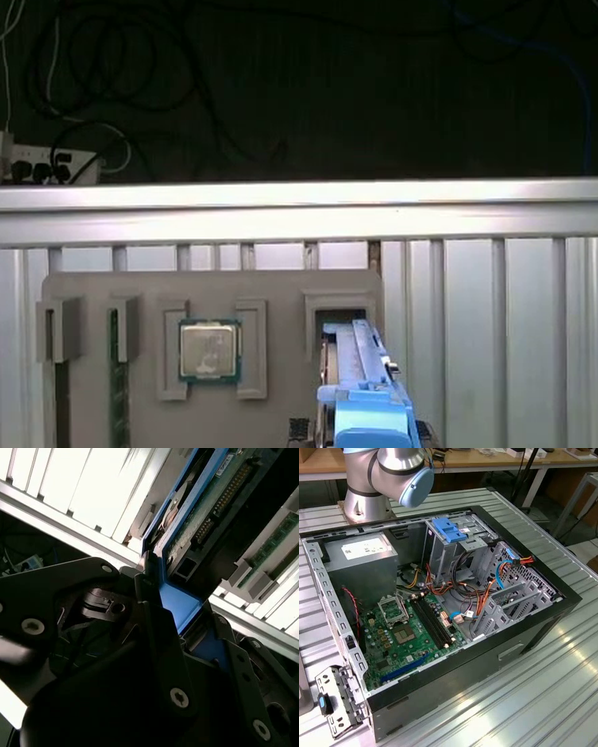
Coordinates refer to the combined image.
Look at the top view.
the square processor chip at (208, 351) grasp width: 3.6cm.
depth of the square processor chip at (208, 351): 31.3cm.
d(the memory stick at (117, 404), the square processor chip at (208, 351)): 6.1cm.
